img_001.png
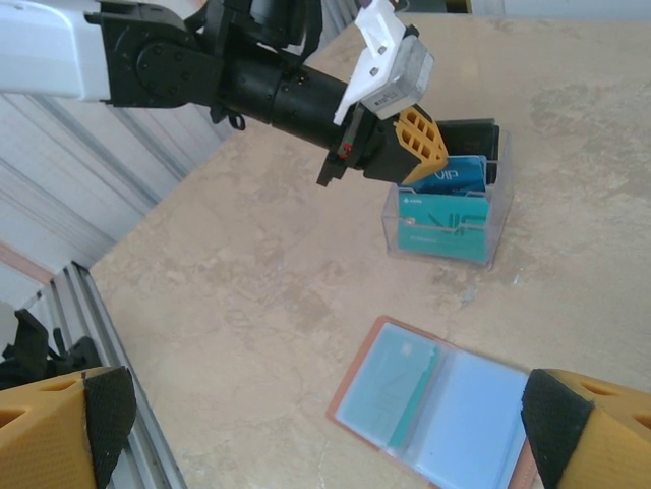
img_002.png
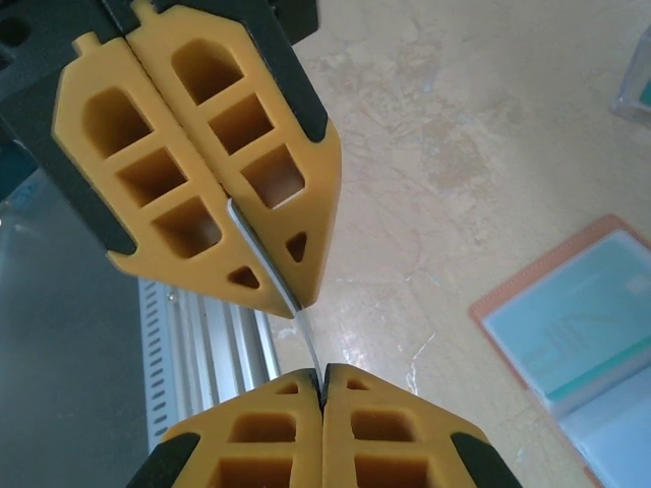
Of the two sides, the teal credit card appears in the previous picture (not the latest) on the right.
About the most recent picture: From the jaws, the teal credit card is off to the right as seen in the photo.
